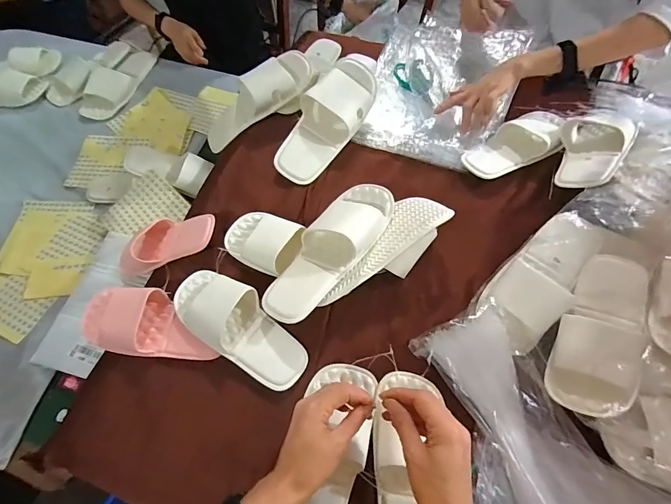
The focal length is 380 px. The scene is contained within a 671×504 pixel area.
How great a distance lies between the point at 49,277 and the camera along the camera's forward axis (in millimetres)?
724

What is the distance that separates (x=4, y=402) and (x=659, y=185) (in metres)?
1.121

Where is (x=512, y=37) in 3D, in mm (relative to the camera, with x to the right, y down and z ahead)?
(382, -466, 833)

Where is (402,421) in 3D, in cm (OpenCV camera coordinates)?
(6.7, 17.1, 38.9)

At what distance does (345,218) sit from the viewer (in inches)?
23.58

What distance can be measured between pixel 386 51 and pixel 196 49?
0.522m

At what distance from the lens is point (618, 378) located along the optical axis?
499mm

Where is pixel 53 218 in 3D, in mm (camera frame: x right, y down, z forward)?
(-595, -70, 756)

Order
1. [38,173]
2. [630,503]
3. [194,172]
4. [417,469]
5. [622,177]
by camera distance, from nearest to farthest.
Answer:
[417,469], [630,503], [622,177], [194,172], [38,173]

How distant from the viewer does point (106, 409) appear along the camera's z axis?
0.536 m

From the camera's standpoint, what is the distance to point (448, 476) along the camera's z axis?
1.137 feet

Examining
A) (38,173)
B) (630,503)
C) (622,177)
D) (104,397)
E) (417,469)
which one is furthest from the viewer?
(38,173)

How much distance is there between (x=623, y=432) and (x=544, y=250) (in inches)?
9.77

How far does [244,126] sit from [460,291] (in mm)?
536

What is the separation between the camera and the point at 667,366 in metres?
0.504

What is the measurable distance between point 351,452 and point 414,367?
15.7 centimetres

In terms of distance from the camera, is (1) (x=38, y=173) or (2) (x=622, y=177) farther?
(1) (x=38, y=173)

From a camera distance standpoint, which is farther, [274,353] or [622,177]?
[622,177]

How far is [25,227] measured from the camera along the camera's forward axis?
2.477 ft

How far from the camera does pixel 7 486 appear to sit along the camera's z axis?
2.230 feet

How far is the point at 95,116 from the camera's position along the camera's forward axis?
92.3 cm

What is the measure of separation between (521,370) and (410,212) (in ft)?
0.895

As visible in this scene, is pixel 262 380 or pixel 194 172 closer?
pixel 262 380
